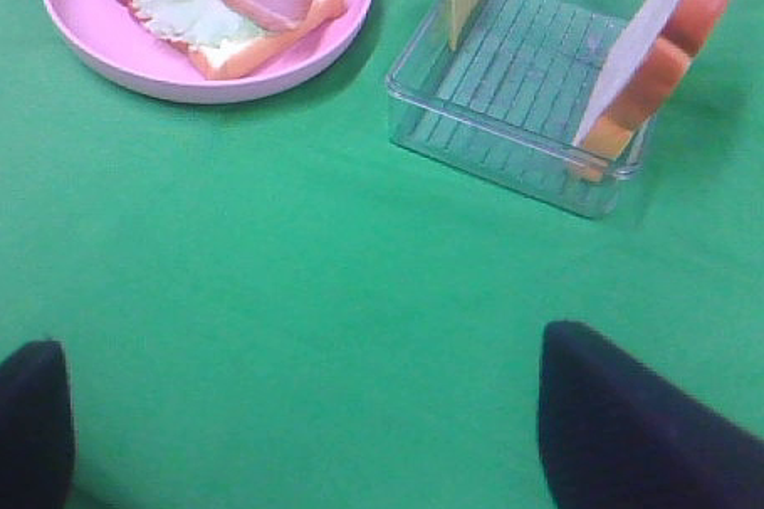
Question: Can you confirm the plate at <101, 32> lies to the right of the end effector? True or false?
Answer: False

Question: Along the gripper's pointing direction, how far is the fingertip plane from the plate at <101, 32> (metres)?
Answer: 0.409 m

